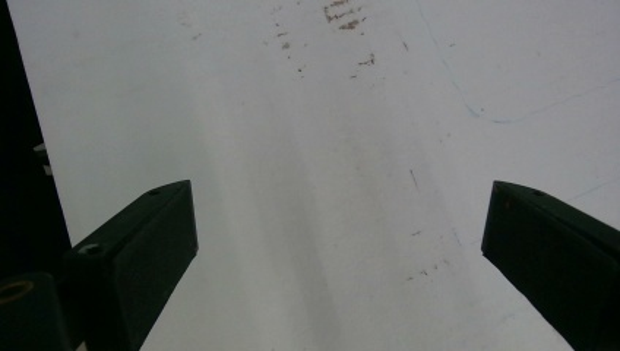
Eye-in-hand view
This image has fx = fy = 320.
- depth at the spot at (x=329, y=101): 9.4 inches
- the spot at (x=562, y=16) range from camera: 10.5 inches
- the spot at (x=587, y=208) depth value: 9.3 inches
